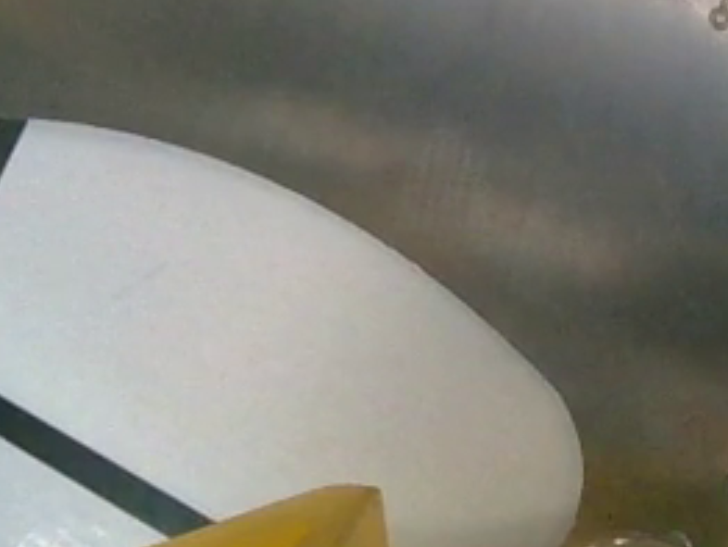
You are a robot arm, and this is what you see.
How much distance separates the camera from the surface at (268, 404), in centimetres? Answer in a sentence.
I'd say 12cm.
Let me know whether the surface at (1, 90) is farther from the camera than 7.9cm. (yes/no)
yes
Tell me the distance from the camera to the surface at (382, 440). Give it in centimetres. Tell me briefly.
12cm.
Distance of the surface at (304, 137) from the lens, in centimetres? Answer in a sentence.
I'd say 12cm.
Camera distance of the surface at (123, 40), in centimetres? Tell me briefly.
Somewhere near 13cm.
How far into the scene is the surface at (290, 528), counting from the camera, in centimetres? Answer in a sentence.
I'd estimate 9cm.
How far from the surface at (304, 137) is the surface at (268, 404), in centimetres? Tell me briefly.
Somewhere around 3cm.
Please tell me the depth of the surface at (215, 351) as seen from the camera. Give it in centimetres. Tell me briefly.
Close to 12cm.
